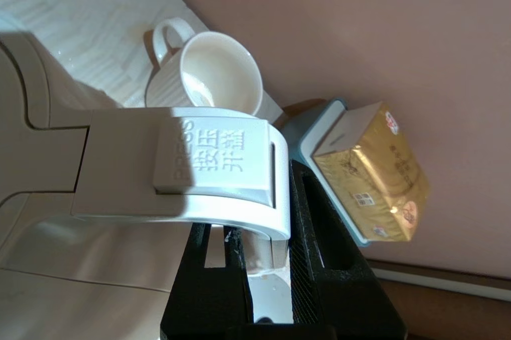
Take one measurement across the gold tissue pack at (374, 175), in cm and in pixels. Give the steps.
Real size ≈ 17.2 cm
Edge pixels: (329, 109), (414, 232)
Apparent size = √((414 - 329)² + (232 - 109)²) = 150 px
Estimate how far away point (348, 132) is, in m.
0.351
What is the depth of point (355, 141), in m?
0.324
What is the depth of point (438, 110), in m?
0.357
